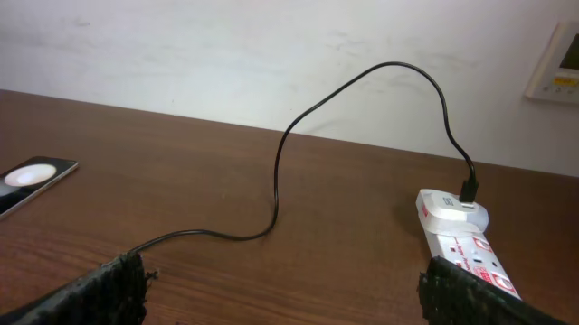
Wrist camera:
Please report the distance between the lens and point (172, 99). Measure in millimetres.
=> Approx. 645mm.
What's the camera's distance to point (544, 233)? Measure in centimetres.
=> Approx. 41cm.
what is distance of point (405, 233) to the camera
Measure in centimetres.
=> Approx. 38cm.
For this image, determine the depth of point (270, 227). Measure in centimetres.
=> Approx. 37cm.
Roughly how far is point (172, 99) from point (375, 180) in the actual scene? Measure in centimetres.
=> Approx. 46cm.
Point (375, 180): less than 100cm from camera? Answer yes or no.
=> Yes.
